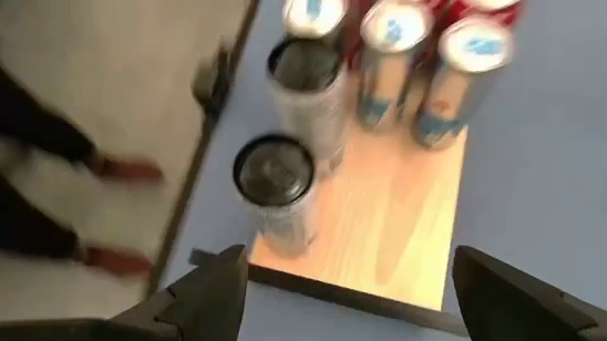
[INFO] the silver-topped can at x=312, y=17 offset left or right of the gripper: Left by 1.9 cm
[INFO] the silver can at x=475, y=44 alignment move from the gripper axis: Right by 11.0 cm, up by 7.2 cm
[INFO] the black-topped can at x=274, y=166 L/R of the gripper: Left
